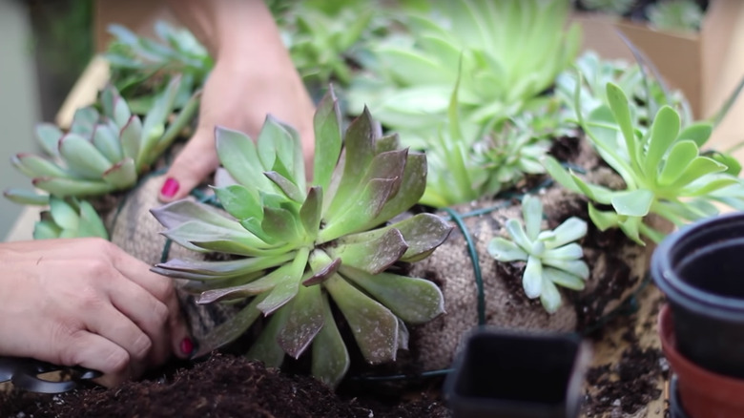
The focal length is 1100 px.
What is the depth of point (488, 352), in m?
0.474
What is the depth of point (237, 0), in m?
0.786
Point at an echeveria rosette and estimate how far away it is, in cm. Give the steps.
Pixel: (312, 241)
Edge pixels: (155, 210), (441, 293)
Span in the image = √((441 - 155)² + (293 - 210)²) = 298 px
Real span ≈ 16.5 cm
Distance = focal length · real span / span in the image = 1100 · 16.5 / 298 = 60.9 cm
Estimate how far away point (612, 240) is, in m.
0.674
